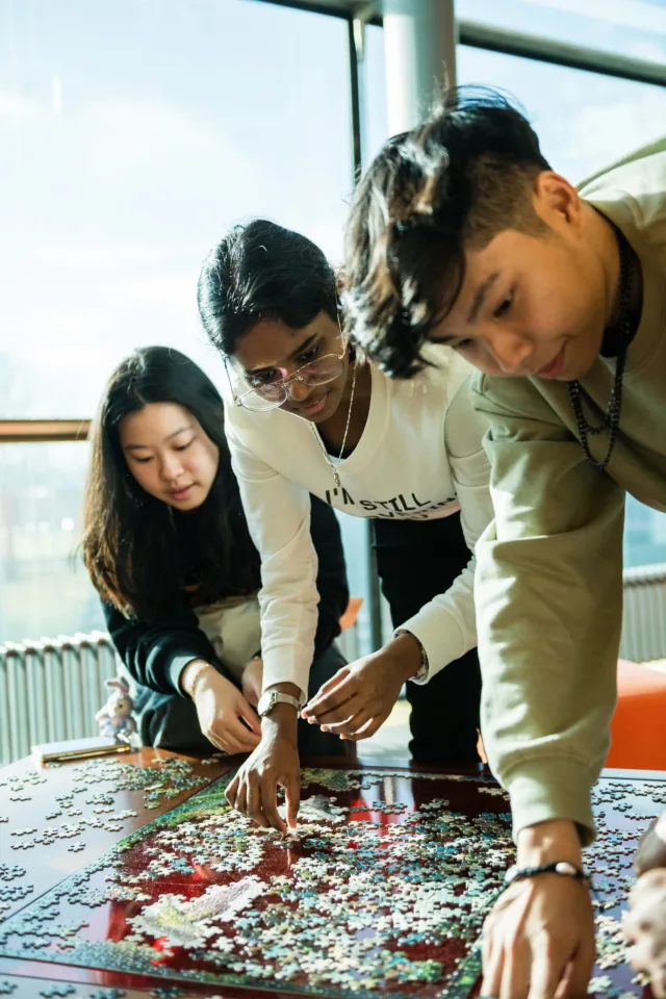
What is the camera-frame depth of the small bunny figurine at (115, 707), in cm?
276.6
